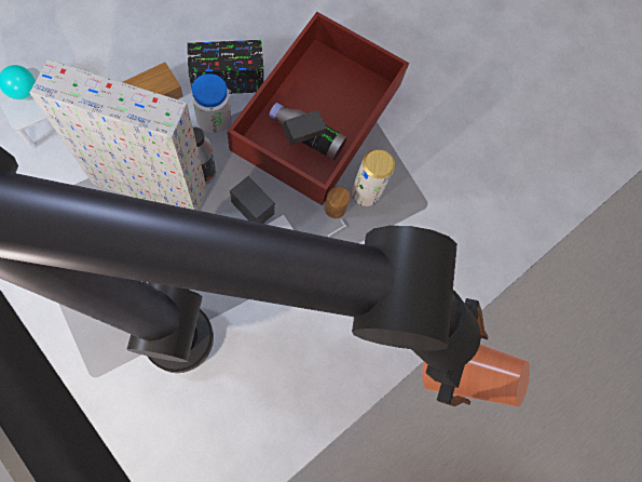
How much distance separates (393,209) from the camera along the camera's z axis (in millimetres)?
1088

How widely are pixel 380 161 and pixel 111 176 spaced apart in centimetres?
44.2

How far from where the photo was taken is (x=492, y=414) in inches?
64.81

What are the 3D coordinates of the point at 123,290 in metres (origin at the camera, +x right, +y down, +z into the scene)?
(-0.216, 0.053, 0.649)

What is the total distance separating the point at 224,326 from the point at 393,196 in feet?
1.254

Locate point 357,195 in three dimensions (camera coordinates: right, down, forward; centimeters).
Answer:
(6.4, -8.1, 105.2)

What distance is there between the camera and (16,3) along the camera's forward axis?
1142 mm

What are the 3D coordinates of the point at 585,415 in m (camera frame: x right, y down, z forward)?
(0.726, 0.478, 1.670)

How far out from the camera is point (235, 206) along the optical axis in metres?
1.059

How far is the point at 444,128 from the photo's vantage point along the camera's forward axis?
45.21 inches

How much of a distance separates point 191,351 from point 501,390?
47.5 centimetres

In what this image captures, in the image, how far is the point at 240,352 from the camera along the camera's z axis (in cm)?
98.7

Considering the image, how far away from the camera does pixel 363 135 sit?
3.470 ft

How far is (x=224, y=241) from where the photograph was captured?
466 mm

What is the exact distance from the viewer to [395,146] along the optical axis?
1127 mm

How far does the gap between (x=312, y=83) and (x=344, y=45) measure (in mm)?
95

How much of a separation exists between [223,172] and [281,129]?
5.36 inches
